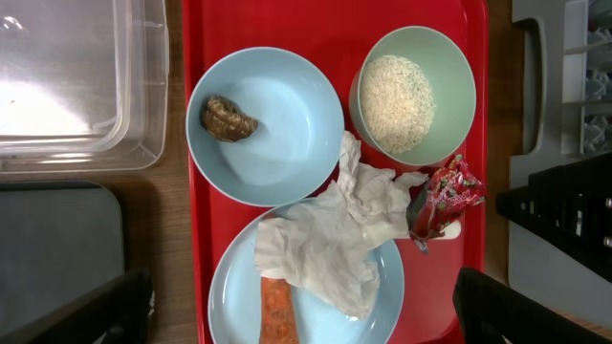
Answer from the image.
deeper of the spot at (477, 89) and the spot at (596, 267) ... The spot at (477, 89)
camera range to the spot at (124, 150) ... 0.248 m
the spot at (220, 21) z distance from camera ... 0.264 m
the spot at (517, 39) depth ... 0.356 m
camera range to the spot at (382, 260) ... 0.311 m
lens-to-spot at (78, 247) distance ... 0.245 m
